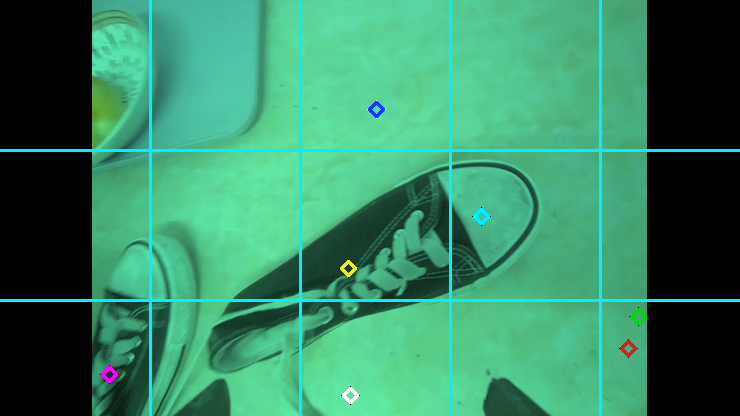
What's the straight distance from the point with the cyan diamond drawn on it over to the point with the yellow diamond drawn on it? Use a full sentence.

As the crow flies, the point with the cyan diamond drawn on it to the point with the yellow diamond drawn on it is 3.7 inches.

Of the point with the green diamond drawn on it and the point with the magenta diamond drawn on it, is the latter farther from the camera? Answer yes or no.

Yes

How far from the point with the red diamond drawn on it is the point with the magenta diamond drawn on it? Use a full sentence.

Straight-line distance, the point with the magenta diamond drawn on it to the point with the red diamond drawn on it: 15.3 inches.

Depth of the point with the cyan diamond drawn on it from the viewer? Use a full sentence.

The point with the cyan diamond drawn on it has a depth from the camera of 6.6 inches.

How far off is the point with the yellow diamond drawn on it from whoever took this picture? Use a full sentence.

The camera is separated from the point with the yellow diamond drawn on it by 7.2 inches.

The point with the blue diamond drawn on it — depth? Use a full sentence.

Relative to the camera, the point with the blue diamond drawn on it sits at a depth of 10.0 inches.

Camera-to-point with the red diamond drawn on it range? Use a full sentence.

The point with the red diamond drawn on it has a depth from the camera of 6.5 inches.

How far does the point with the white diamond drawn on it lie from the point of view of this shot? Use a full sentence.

The point with the white diamond drawn on it lies at roughly 7.6 inches from the camera.

